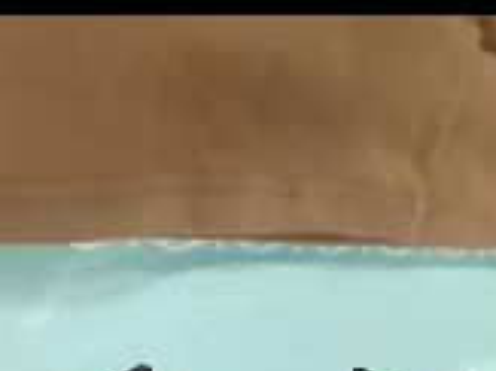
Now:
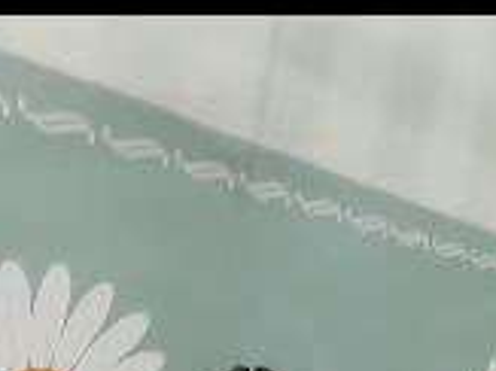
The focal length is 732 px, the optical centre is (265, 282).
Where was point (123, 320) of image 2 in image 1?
out of view
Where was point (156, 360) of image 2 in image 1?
out of view
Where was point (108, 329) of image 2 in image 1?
out of view
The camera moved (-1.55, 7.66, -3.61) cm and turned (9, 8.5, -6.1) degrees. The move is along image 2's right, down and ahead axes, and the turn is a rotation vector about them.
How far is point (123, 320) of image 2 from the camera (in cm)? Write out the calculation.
Same point in image 1: out of view, so can't triangulate
Depth ~ 31.0 cm
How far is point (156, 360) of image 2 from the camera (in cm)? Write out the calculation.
Same point in image 1: out of view, so can't triangulate
Depth ~ 32.1 cm
